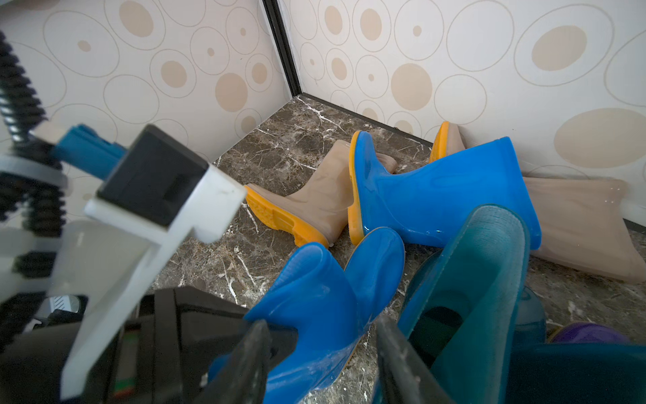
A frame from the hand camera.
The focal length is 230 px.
Going by the picture, should the bright blue rain boot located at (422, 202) be shifted left or right to make it more off-centre?
Answer:
right
To guide a person at the camera from the orange sole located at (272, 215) to the bright blue rain boot, do I say go right or left?
Answer:
right
In an image editor, if I drag the gripper horizontally until it overlaps the orange sole, which direction, right or left, do I drag?
Answer:
left
